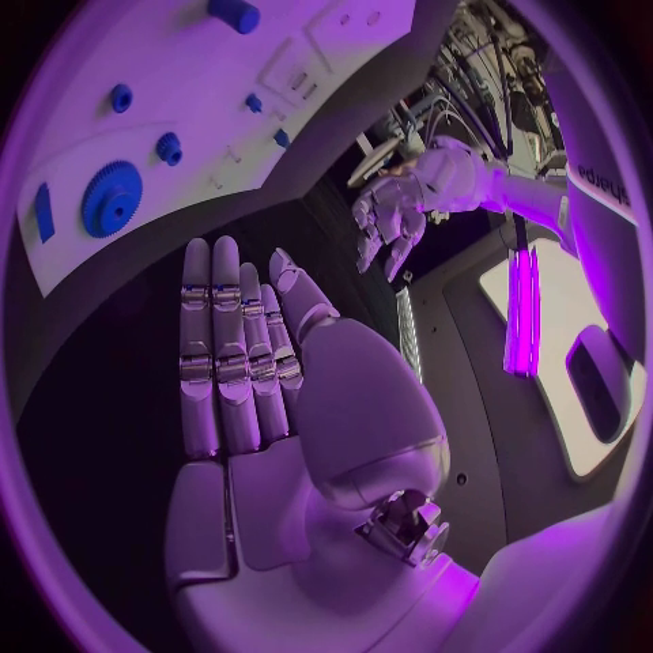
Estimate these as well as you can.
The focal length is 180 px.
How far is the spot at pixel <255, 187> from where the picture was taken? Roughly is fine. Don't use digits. thirty-three centimetres
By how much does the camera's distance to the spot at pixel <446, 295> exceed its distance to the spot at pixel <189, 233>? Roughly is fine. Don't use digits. one hundred ninety centimetres
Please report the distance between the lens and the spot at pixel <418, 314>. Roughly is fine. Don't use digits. two hundred thirty-seven centimetres
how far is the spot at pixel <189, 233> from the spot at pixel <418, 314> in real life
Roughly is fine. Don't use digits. two hundred sixty-four centimetres
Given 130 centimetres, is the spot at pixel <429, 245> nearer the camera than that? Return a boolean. false
